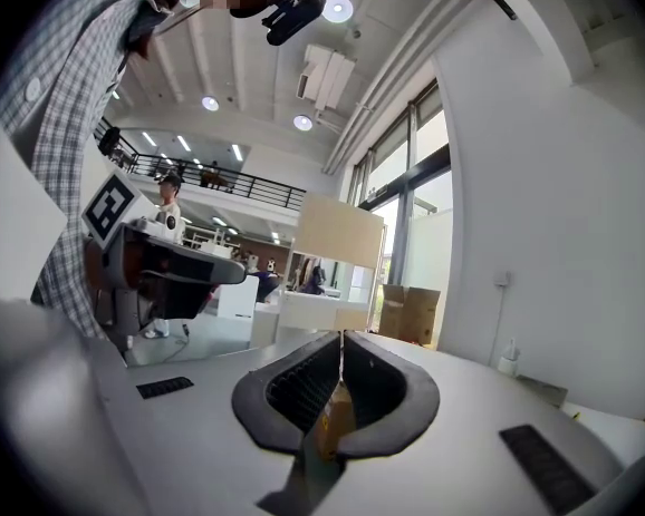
- depth difference (the surface at <374, 220> farther than the surface at <487, 299>): 1.20 meters
- the surface at <443, 172> depth estimate: 1.53 meters
- which nearer the surface at <305, 162> or the surface at <233, 299>: the surface at <233, 299>
- distance camera to the surface at <285, 243>: 7.28 meters
- measured depth of the surface at <230, 331>: 2.28 meters
